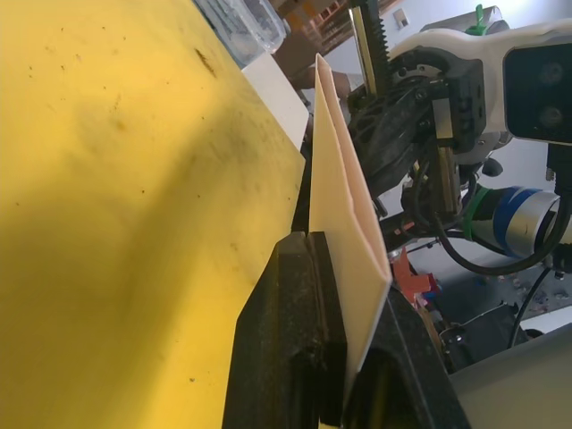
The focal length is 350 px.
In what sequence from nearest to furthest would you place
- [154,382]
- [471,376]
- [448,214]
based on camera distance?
1. [154,382]
2. [448,214]
3. [471,376]

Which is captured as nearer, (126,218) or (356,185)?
(356,185)

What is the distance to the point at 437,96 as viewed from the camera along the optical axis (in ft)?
0.543

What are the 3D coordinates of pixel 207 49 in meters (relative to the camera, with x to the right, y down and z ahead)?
(-0.080, -0.166, 0.357)

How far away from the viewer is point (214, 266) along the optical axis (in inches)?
8.41

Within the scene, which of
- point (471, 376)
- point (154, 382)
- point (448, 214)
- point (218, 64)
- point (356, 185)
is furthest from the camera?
point (218, 64)

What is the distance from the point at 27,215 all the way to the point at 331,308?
12.8cm

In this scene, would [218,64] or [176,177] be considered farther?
[218,64]

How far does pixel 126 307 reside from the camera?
150 millimetres

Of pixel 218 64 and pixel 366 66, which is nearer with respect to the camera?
pixel 366 66

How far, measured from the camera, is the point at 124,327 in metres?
0.145

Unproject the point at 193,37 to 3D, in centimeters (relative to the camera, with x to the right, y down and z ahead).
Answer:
(-9.1, -17.0, 34.1)

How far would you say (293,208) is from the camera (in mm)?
359

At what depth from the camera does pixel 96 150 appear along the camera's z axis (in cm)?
17.4

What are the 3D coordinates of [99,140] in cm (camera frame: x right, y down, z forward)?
(-9.6, -3.7, 18.0)

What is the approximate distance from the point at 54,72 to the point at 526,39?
0.741 feet

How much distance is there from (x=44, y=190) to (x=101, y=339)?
6.4 cm

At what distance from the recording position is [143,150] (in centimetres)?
20.5

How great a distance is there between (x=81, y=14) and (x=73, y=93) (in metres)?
0.070

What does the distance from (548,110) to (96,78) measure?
23.1 centimetres

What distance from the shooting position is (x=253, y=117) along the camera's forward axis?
377 mm

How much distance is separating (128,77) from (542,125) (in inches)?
9.17

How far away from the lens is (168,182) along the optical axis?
0.211m
